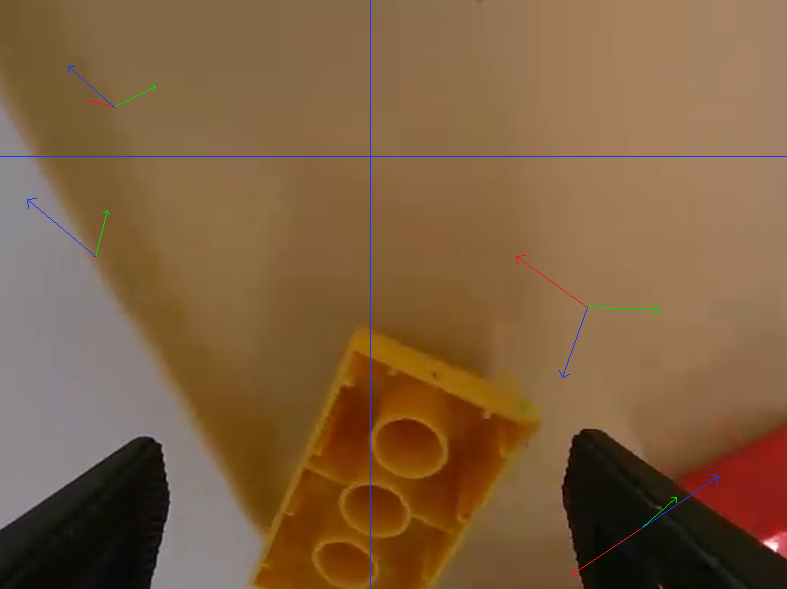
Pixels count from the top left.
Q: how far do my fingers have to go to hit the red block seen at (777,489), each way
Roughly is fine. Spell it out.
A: Seven centimetres right / one centimetre down / zero centimetres forward.
